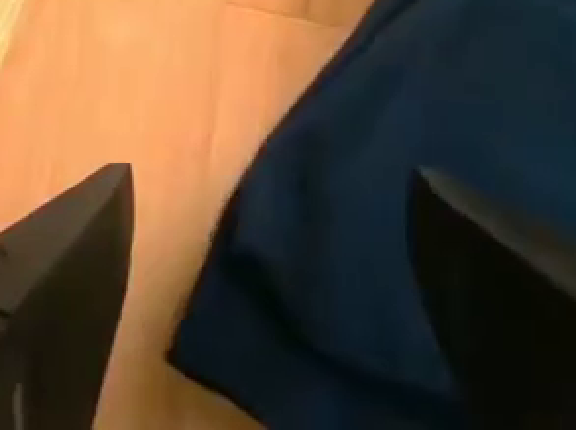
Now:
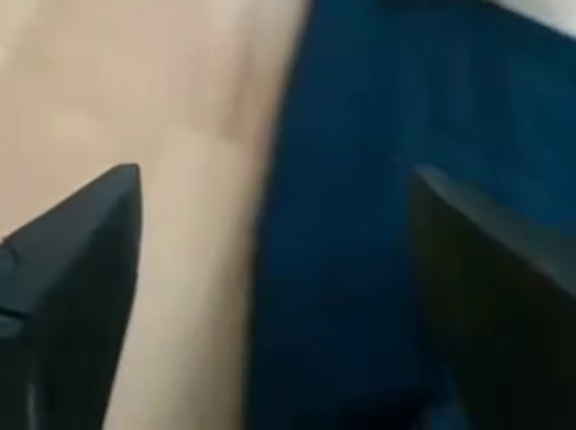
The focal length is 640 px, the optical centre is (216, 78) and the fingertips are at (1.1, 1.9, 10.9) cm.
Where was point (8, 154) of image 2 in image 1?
[61, 72]
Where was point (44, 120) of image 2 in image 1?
[94, 27]
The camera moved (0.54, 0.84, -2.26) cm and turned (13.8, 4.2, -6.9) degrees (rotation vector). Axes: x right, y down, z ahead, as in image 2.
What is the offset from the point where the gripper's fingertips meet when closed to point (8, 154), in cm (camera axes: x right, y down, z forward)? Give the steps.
Match in image 1: (61, 72)
Lens distortion: small
Without the rotation = (61, 72) rotated by (-13.8, -4.2, 6.9) degrees = (-2, 207)
Shift in y = 207 − 154 = 53 px
Pixels from centre = 207 − 78 = 129 px
Depth = (focal length × move down − pixels from centre × move ahead) / shift = (640 × 0.84 − 129 × (-2.26)) / 53 = (537.6 − (-291.54)) / 53 = 829.14 / 53 = 15.6 cm
Right of the camera = (x − centre x) × depth / focal length = (8 − 216) × 15.6 / 640 = -5.1 cm
Down from the camera = (y − centre y) × depth / focal length = (154 − 78) × 15.6 / 640 = 1.9 cm
Offset = (right, down, depth) − fingertips = (-5.1, 1.9, 15.6) − (1.1, 1.9, 10.9) = (-6.2, 0.0, 4.7) cm
Is that point where the fingertips would close? no
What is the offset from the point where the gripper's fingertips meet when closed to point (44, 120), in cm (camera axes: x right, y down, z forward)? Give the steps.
Match in image 1: (94, 27)
Lens distortion: small
Without the rotation = (94, 27) rotated by (-13.8, -4.2, 6.9) degrees = (41, 165)
Shift in y = 165 − 120 = 45 px
Pixels from centre = 165 − 78 = 87 px
Depth = (focal length × move down − pixels from centre × move ahead) / shift = (640 × 0.84 − 87 × (-2.26)) / 45 = (537.6 − (-196.62)) / 45 = 734.22 / 45 = 16.3 cm
Right of the camera = (x − centre x) × depth / focal length = (44 − 216) × 16.3 / 640 = -4.4 cm
Down from the camera = (y − centre y) × depth / focal length = (120 − 78) × 16.3 / 640 = 1.1 cm
Offset = (right, down, depth) − fingertips = (-4.4, 1.1, 16.3) − (1.1, 1.9, 10.9) = (-5.5, -0.8, 5.4) cm
Is that point where the fingertips would close? no
